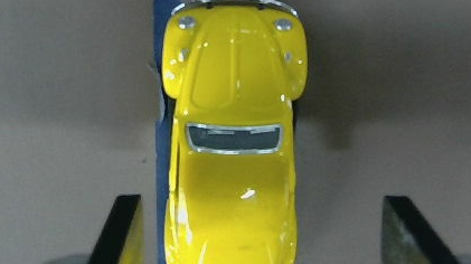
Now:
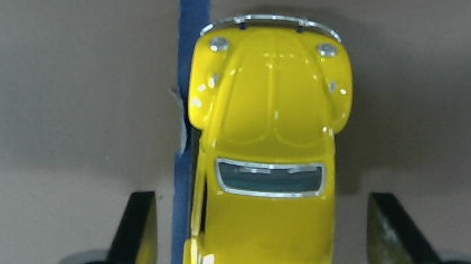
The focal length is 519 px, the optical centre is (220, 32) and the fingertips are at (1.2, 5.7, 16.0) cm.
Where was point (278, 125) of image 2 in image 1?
[240, 92]
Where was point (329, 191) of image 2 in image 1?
[287, 148]
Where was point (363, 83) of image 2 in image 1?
[322, 50]
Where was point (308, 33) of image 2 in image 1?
[267, 9]
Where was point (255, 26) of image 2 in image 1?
[220, 5]
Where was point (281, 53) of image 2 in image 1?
[242, 28]
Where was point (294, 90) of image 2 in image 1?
[254, 61]
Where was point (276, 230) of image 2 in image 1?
[241, 182]
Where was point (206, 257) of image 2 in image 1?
[181, 212]
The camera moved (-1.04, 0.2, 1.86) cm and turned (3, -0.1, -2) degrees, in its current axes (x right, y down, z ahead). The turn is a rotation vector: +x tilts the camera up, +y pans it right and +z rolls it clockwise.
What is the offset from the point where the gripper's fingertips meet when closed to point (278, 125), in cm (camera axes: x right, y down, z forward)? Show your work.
In image 1: (240, 92)
Lens distortion: small
Without the rotation = (240, 92) rotated by (-3, 0.1, 2) degrees = (238, 120)
Parallax in x = 238 - 278 = -40 px
Pixels from centre = 238 - 220 = 18 px
Depth = (focal length * move right - pixels from centre * move ahead) / parallax = (519 * (-1.04) - 18 * 1.86) / (-40) = (-539.76 - 33.48) / (-40) = -573.24 / (-40) = 14.3 cm
Right of the camera = (x - centre x) * depth / focal length = (278 - 220) * 14.3 / 519 = 1.6 cm
Down from the camera = (y - centre y) * depth / focal length = (125 - 32) * 14.3 / 519 = 2.6 cm
Offset = (right, down, depth) - fingertips = (1.6, 2.6, 14.3) - (1.2, 5.7, 16.0) = (0.4, -3.1, -1.7) cm
Between the fingers? no
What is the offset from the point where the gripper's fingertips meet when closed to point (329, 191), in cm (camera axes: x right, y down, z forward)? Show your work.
In image 1: (287, 148)
Lens distortion: small
Without the rotation = (287, 148) rotated by (-3, 0.1, 2) degrees = (284, 179)
Parallax in x = 284 - 329 = -45 px
Pixels from centre = 284 - 220 = 64 px
Depth = (focal length * move right - pixels from centre * move ahead) / parallax = (519 * (-1.04) - 64 * 1.86) / (-45) = (-539.76 - 119.04) / (-45) = -658.8 / (-45) = 14.6 cm
Right of the camera = (x - centre x) * depth / focal length = (329 - 220) * 14.6 / 519 = 3.1 cm
Down from the camera = (y - centre y) * depth / focal length = (191 - 32) * 14.6 / 519 = 4.5 cm
Offset = (right, down, depth) - fingertips = (3.1, 4.5, 14.6) - (1.2, 5.7, 16.0) = (1.9, -1.2, -1.4) cm
Between the fingers? maybe
